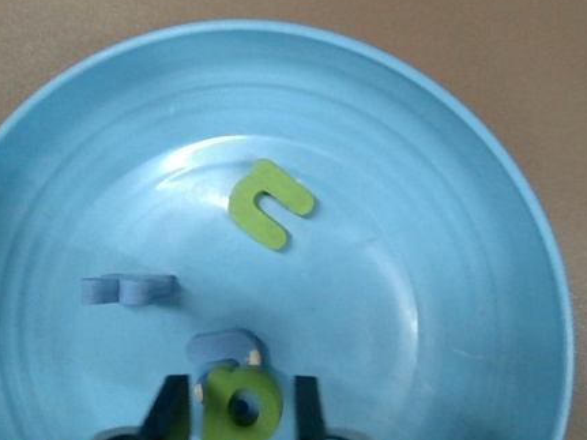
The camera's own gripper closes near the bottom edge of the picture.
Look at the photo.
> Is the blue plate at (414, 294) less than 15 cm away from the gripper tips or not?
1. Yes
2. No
1
